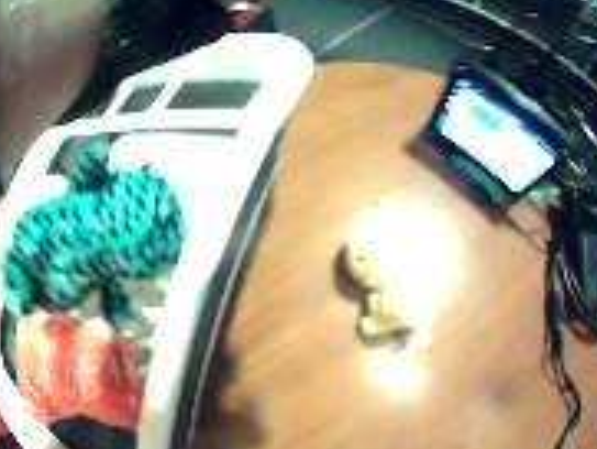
<question>between pixel (364, 113) and pixel (516, 183) which is further from camera
Use a full sentence.</question>
<answer>Between pixel (364, 113) and pixel (516, 183), the object deeper in the scene is pixel (364, 113).</answer>
<question>Need depth of pixel (318, 278) from the camera. Use a full sentence.</question>
<answer>The estimated depth of pixel (318, 278) from the camera is 236 mm.</answer>
<question>How far do you reckon pixel (535, 387) is from pixel (496, 226)? Use a full sentence.</question>
<answer>In the real scene, pixel (535, 387) and pixel (496, 226) are separated by 175 mm, point to point.</answer>
<question>What's the distance to pixel (252, 348) from the camera position? Use a full sentence.</question>
<answer>Pixel (252, 348) lies at roughly 218 mm from the camera.</answer>
<question>Depth of pixel (479, 295) from the viewer? Use a full sentence.</question>
<answer>Measured from the camera, pixel (479, 295) is 208 mm away.</answer>
<question>what depth is pixel (535, 387) at
Use a full sentence.</question>
<answer>The distance between the lens and pixel (535, 387) is 159 mm.</answer>
<question>Depth reading at pixel (496, 226)? Use a full sentence.</question>
<answer>In this image, the depth of pixel (496, 226) is roughly 232 mm.</answer>
